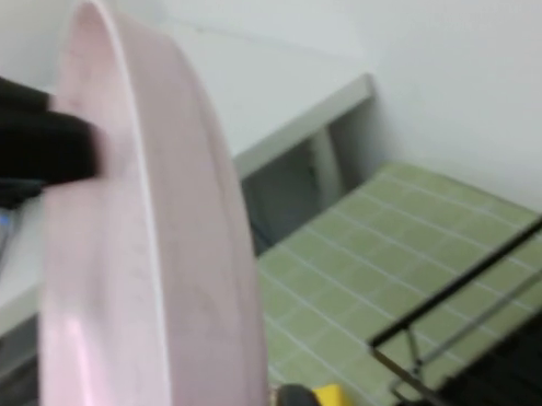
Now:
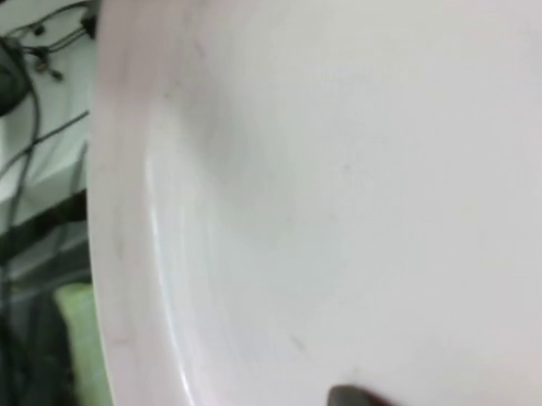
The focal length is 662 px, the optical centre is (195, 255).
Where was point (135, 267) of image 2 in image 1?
[67, 404]
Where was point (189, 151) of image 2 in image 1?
[100, 321]
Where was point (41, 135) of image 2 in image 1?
out of view
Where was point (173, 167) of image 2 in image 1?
[90, 332]
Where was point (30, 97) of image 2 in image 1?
out of view
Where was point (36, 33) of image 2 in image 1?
out of view
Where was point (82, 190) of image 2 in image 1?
out of view
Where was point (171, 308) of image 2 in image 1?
out of view
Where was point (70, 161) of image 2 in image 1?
out of view
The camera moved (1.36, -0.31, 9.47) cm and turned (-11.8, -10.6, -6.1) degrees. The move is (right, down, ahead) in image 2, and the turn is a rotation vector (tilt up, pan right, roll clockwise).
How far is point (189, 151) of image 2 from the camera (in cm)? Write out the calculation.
Match in image 1: (100, 321)
Lens distortion: small
With the camera's turn undone = (100, 321) rotated by (11.8, 10.6, 6.1) degrees = (224, 180)
Shift in x = 224 - 189 = 35 px
Pixels from centre = 224 - 195 = 29 px
Depth = (focal length * move right - pixels from centre * move ahead) / shift = (662 * 1.36 - 29 * 9.47) / 35 = (900.32 - 274.63) / 35 = 625.69 / 35 = 17.9 cm
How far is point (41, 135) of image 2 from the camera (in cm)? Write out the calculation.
Match in image 1: out of view, so can't triangulate
Depth by eye ≈ 70.2 cm
